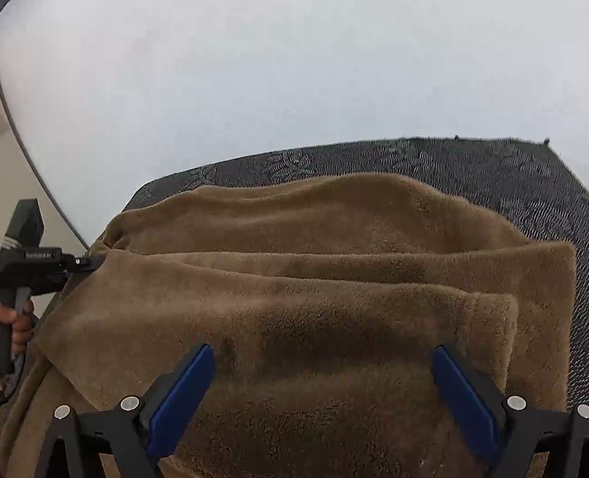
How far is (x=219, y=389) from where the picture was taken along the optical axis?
0.119 metres

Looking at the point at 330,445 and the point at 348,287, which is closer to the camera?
the point at 330,445

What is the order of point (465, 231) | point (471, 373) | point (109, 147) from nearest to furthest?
1. point (471, 373)
2. point (465, 231)
3. point (109, 147)

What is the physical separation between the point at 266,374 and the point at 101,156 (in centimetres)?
69.9

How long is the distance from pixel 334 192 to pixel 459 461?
0.699 feet

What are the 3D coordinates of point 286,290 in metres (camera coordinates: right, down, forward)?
(-0.004, 0.027, 0.143)

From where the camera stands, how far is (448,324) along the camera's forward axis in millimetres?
100

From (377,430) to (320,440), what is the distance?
0.079 feet

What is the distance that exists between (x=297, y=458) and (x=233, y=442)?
0.031m

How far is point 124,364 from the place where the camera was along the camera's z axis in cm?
14.1

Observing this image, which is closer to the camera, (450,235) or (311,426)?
(311,426)

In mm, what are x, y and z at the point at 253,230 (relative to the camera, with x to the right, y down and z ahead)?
(-36, -8, 241)

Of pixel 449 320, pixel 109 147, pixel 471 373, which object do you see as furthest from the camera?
pixel 109 147

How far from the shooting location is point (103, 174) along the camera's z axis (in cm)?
58.3

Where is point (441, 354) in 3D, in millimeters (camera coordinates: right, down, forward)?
(56, 44, 89)

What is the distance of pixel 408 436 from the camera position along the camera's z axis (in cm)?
8.1

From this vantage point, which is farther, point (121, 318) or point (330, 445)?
point (121, 318)

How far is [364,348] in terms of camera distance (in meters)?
0.112

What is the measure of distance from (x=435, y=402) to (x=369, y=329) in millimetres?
44

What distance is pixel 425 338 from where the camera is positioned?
0.103 m

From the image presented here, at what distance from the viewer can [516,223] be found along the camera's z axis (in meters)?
0.190

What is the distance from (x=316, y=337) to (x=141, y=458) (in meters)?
0.092

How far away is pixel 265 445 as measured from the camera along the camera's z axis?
0.312 feet
